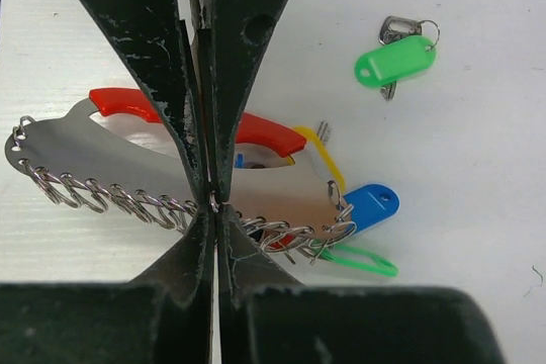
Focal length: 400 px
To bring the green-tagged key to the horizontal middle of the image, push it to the left.
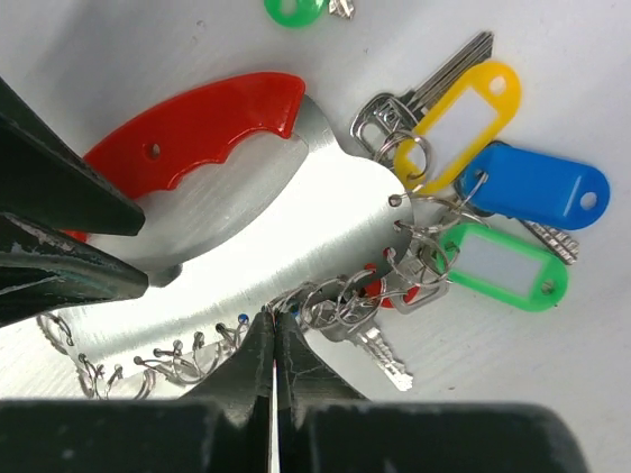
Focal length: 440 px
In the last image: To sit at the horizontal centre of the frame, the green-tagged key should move left.
